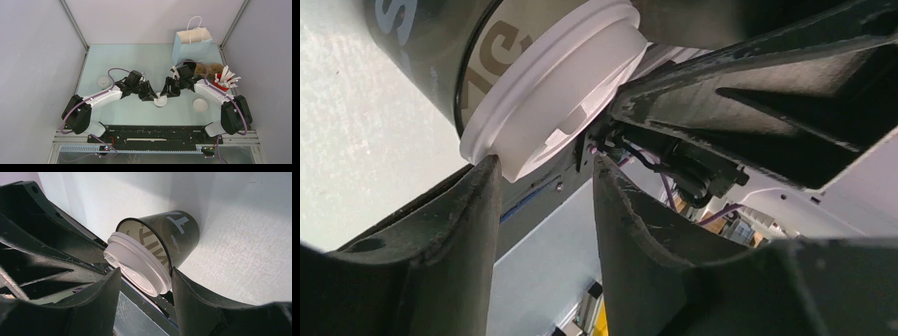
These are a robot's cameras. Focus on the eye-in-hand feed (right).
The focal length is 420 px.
<question>how far r the fingers from the white lid located at (554, 88)
Use centimeters.</question>
<answer>approx. 3.5 cm</answer>
